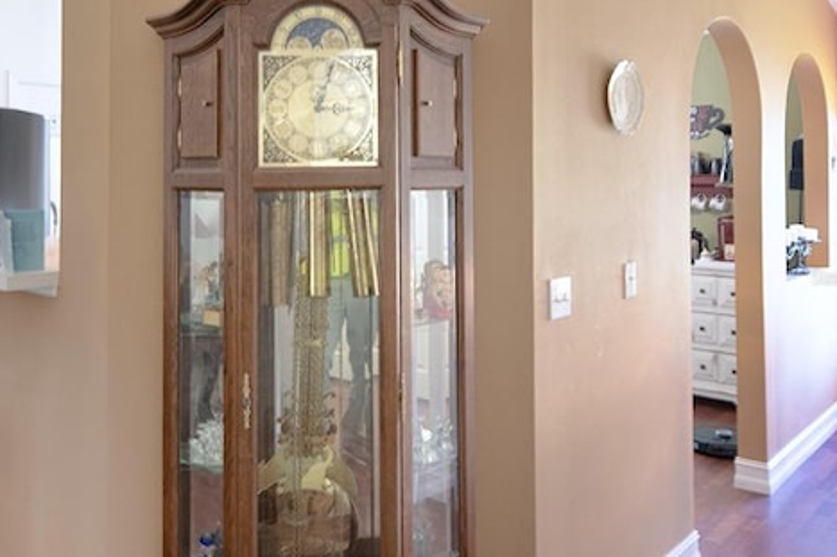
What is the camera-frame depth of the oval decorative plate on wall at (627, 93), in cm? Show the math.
Edge pixels: (625, 59), (625, 135)
Real span across the line of sight ≈ 24.0 cm
Span in pixels = 135 - 59 = 76 px
Focal length ≈ 780 px
Depth = focal length × real span / span in pixels = 780 × 24.0 / 76 = 246.3 cm
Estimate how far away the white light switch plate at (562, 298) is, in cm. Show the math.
Edge pixels: (560, 276), (560, 320)
Real span across the line of sight ≈ 12.4 cm
Span in pixels = 320 - 276 = 44 px
Depth = focal length × real span / span in pixels = 780 × 12.4 / 44 = 219.8 cm
